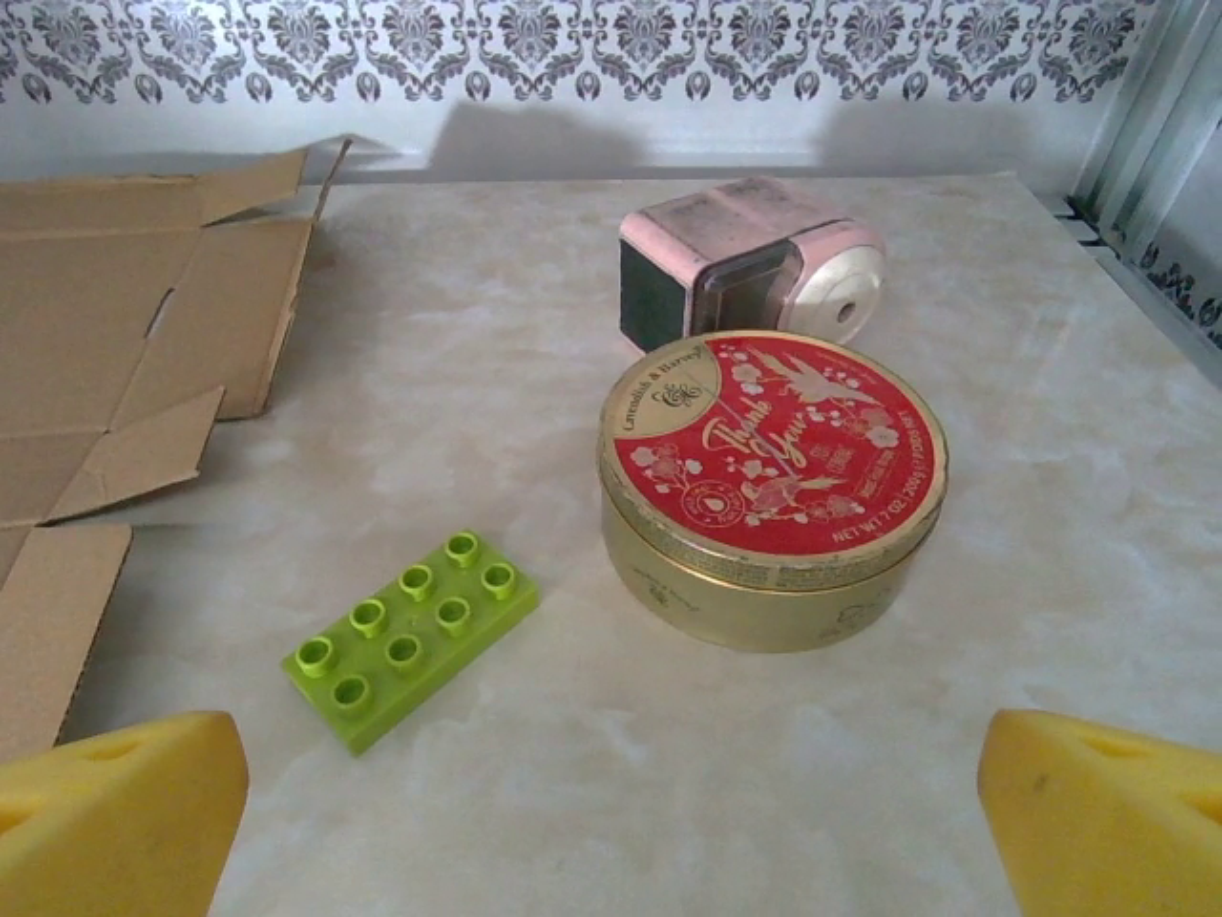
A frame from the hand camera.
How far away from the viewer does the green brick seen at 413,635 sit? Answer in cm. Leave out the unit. 19.9
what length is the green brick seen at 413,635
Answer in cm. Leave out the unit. 6.1
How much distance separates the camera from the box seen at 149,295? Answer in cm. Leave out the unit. 33.3
